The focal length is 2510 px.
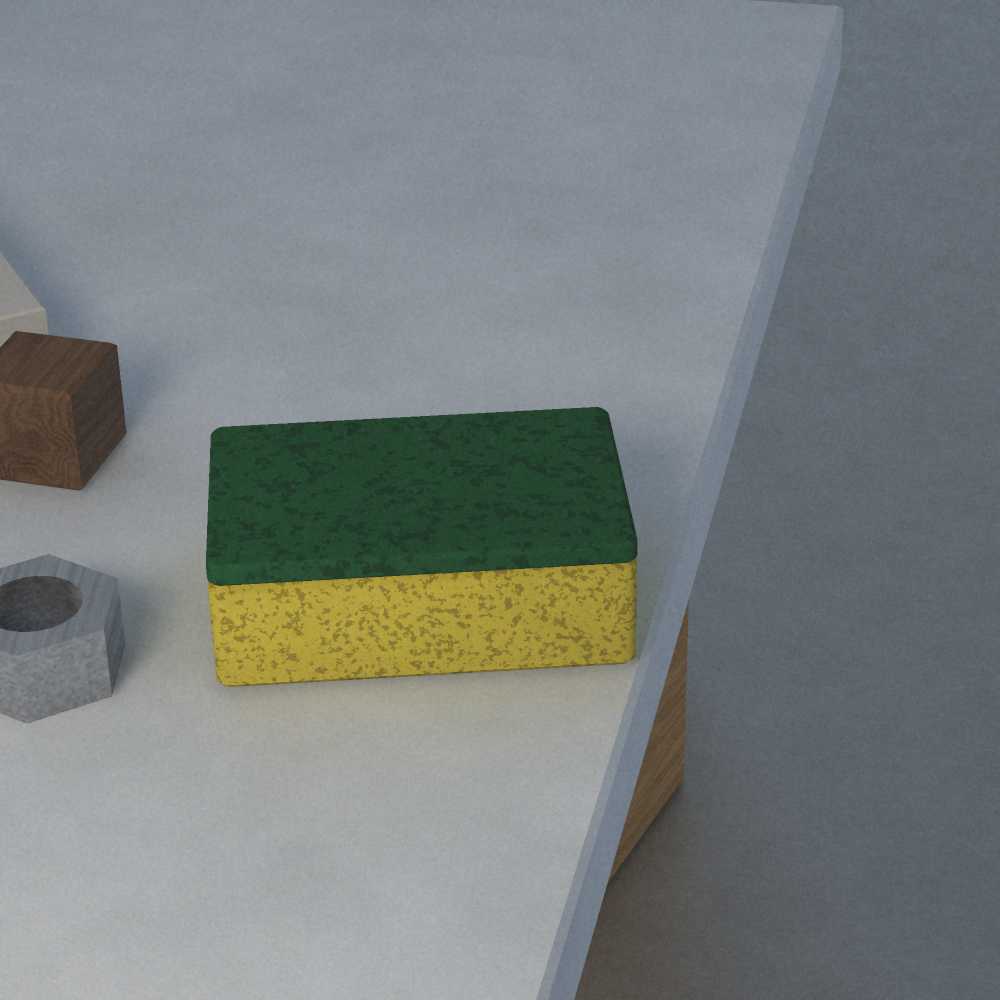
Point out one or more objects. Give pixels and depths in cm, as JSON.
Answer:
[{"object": "sponge", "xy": [419, 547], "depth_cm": 60.7}, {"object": "cube", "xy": [58, 409], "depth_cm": 68.8}]

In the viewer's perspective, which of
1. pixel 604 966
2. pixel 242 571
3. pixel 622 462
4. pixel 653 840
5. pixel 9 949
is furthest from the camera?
pixel 653 840

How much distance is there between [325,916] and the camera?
0.550m

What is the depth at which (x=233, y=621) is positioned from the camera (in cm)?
61.0

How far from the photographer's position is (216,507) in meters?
0.624

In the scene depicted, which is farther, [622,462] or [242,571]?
[622,462]

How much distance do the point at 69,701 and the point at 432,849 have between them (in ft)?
0.344

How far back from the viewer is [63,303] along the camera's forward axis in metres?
0.799

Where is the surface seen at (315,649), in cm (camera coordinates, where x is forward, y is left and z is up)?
(61.6, 4.5, -3.7)

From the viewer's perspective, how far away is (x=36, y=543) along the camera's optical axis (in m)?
0.680

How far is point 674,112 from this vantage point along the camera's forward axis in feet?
3.016

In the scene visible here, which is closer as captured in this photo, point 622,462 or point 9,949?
point 9,949

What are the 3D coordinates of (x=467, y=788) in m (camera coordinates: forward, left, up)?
(0.587, 0.008, -0.067)

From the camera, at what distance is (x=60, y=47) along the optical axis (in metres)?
0.983

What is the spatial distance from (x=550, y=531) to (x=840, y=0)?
2995mm

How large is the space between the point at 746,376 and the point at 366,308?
0.399 ft

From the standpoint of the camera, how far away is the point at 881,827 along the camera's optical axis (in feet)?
6.478

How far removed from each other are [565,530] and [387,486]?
4.9cm
